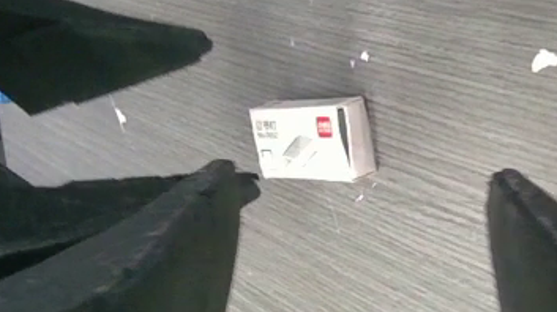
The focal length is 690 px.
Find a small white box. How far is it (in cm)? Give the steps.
Position in the image: (311, 131)
Edge pixels: (310, 99), (315, 178)
Span in the image = √((315 − 310)² + (178 − 99)²) = 79 px
Actual span ≈ 3.2 cm
Distance = focal length × actual span / span in the image = 690 × 3.2 / 79 = 27.9 cm
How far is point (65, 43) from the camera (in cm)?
24.0
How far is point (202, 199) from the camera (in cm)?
11.9
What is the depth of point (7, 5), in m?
0.221
